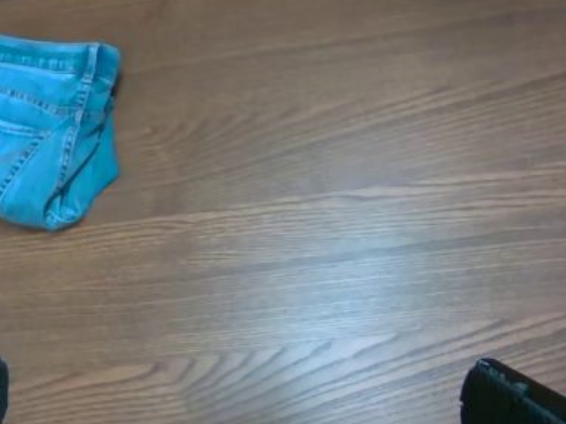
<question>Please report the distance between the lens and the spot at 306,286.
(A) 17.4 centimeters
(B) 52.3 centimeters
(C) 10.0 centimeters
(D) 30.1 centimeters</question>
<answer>B</answer>
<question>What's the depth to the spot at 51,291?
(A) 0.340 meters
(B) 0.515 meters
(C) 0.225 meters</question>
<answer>B</answer>
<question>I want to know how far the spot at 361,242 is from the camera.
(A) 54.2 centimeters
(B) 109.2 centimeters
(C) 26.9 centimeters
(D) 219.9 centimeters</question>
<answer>A</answer>
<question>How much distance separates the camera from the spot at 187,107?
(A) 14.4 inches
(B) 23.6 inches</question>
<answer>B</answer>
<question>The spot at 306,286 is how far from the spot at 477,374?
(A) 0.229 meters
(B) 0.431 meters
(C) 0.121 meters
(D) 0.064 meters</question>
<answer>B</answer>
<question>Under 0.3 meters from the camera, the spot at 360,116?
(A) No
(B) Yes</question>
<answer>A</answer>
